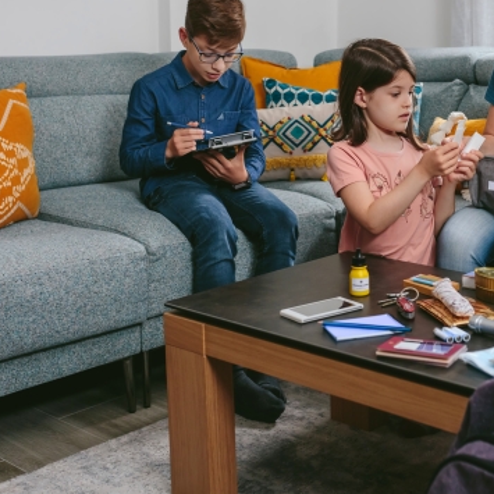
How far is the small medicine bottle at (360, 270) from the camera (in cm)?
171.5
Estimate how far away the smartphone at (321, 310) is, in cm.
161.2
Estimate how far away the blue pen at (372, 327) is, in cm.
151.9
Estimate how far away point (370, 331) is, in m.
1.512
